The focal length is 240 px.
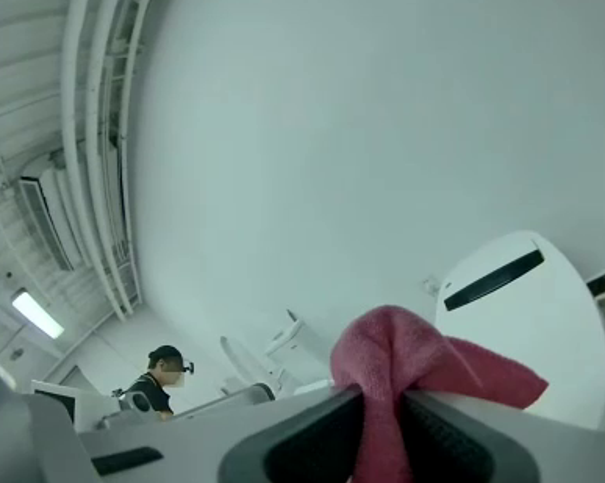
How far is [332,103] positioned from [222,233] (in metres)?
1.031

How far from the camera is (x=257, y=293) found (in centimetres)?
163.0

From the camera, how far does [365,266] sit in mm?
1045

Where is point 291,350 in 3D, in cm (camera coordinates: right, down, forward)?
(-7.4, 53.2, 110.9)

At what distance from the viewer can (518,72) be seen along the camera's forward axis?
0.426 metres

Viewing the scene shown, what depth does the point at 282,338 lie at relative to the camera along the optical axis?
44.11 inches

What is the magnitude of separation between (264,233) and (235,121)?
57.5cm

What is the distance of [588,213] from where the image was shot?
40.5cm

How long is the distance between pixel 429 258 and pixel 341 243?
0.397 meters

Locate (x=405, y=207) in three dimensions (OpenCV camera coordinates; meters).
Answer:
(0.374, -0.137, 0.818)

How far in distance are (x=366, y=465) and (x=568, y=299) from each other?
507mm

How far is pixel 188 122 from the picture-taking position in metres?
1.317

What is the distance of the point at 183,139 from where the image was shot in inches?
55.01

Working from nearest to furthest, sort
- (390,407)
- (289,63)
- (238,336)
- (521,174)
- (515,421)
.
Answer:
(515,421)
(390,407)
(521,174)
(289,63)
(238,336)

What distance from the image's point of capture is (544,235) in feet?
1.737

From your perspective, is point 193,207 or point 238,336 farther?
point 238,336

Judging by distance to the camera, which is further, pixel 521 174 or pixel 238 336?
pixel 238 336

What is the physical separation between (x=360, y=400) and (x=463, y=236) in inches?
33.53

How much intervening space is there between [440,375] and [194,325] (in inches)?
120.78

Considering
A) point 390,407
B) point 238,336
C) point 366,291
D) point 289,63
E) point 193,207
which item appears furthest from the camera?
point 238,336

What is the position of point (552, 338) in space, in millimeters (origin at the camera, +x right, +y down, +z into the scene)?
(440, 168, 243)

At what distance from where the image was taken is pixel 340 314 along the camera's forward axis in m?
1.292

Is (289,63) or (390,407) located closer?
(390,407)
